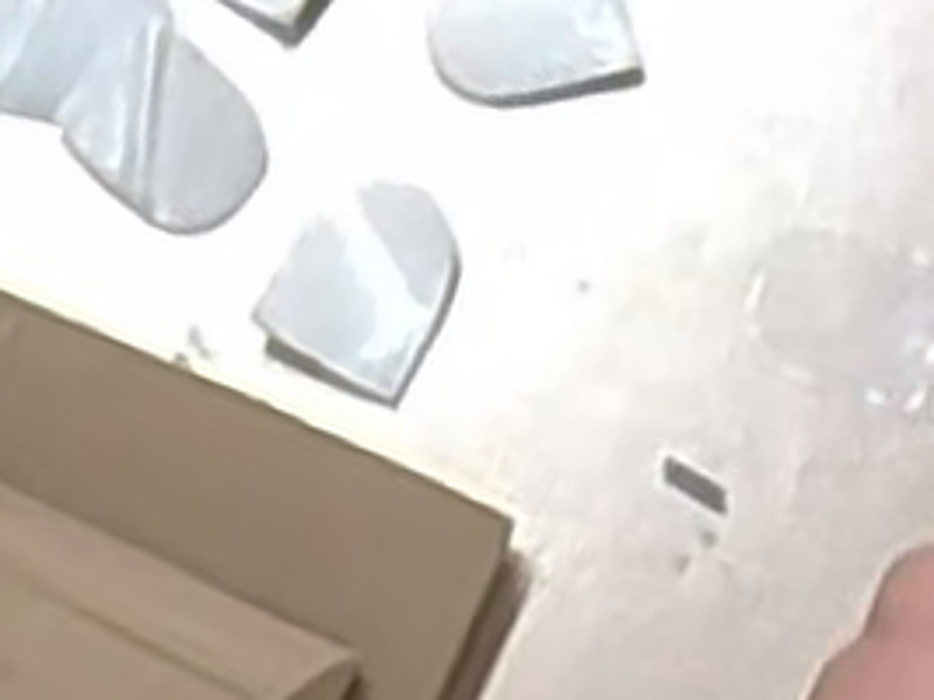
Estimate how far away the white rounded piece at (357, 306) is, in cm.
34.2
